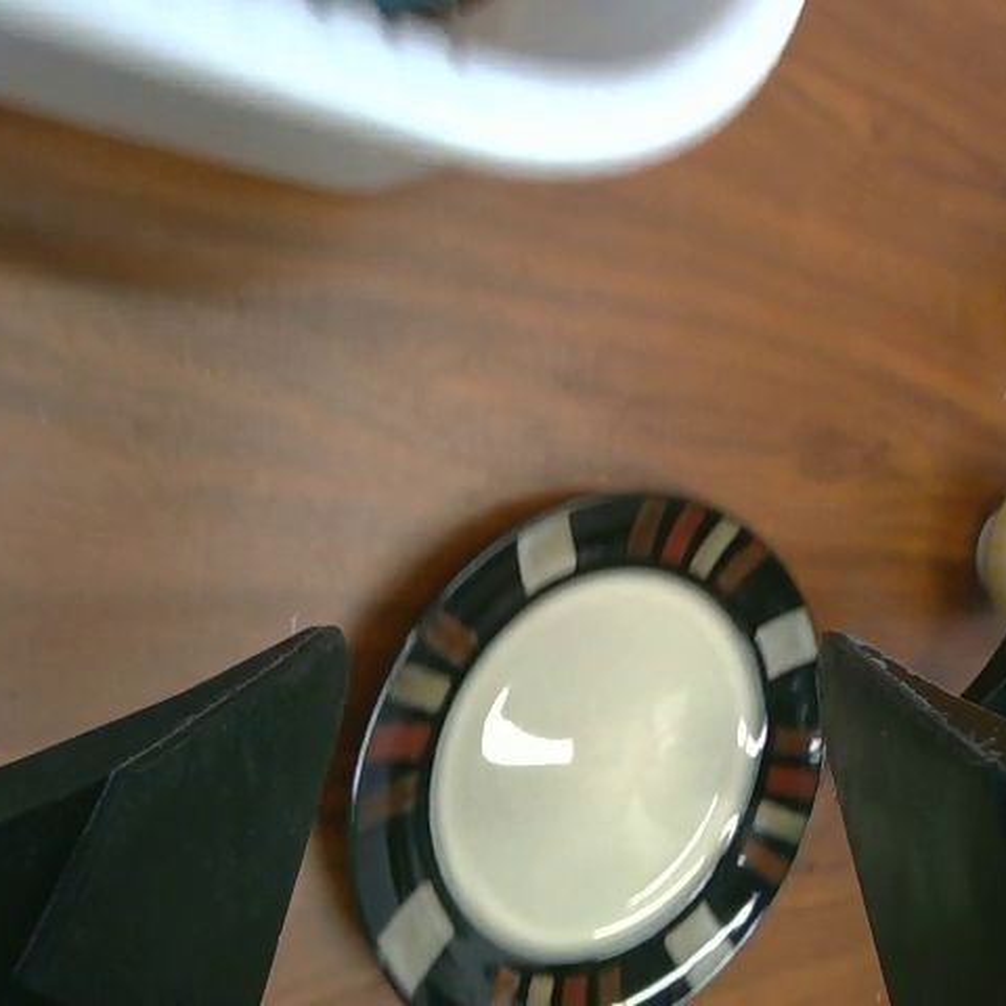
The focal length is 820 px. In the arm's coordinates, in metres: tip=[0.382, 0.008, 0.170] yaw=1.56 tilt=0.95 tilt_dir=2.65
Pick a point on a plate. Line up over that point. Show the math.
Plate: at (592, 763)
Spot straight below the gripper: (345, 567)
Gap right in the picture ≈ 0.095 m
Gap up in the picture ≈ -0.083 m
Picture right, in the arm's axes = (cos(yaw), sin(yaw)) = (cos(1.56), sin(1.56)) = (0.011, 1.000)
Picture up, in the arm's axes = (-sin(yaw), cos(yaw)) = (-1.000, 0.011)
Move = gap right × picture right + gap up × picture up = 0.095 × (0.011, 1.000) + (-0.083) × (-1.000, 0.011) = (0.084, 0.094) m
Target = tip + move = (0.382, 0.008) + (0.084, 0.094) = (0.466, 0.102) m
Distance to move = √(0.084² + 0.094²) = 0.126 m
Lined up to begin with (within 0.02 m)? 0.126 ≥ 0.02, so no
